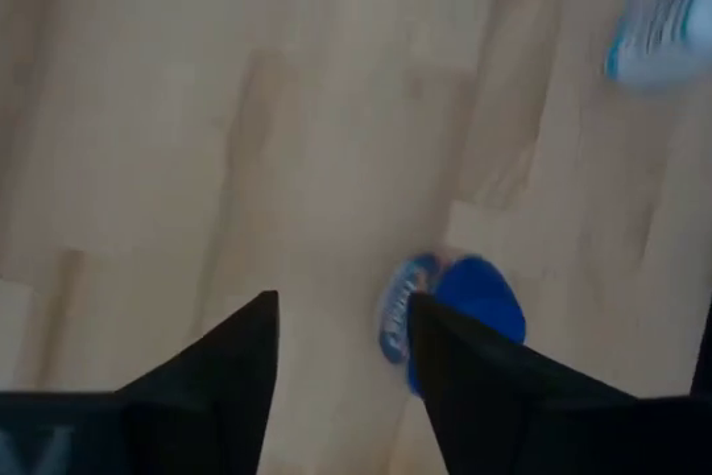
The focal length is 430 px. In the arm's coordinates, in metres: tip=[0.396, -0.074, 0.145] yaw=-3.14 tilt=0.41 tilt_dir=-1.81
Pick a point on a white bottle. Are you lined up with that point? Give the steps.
White bottle: pixel (673, 32)
Where the gripper would land: (302, 285)
Gap right in the image: about 0.195 m
Gap up in the image: about 0.138 m
Image right, in the arm's axes = (cos(yaw), sin(yaw)) = (cos(-3.14), sin(-3.14)) = (-1.000, -0.002)
Image up, in the arm's axes = (-sin(yaw), cos(yaw)) = (0.002, -1.000)
Move = gap right * image right + gap up * image up = 0.195 * (-1.000, -0.002) + 0.138 * (0.002, -1.000) = (-0.195, -0.138) m
Goal = tip + move = (0.396, -0.074) + (-0.195, -0.138) = (0.201, -0.212) m
Length of the move = sqrt((-0.195)^2 + (-0.138)^2) = 0.239 m
Lined up (within 0.02 m)? 0.239 >= 0.02, so no
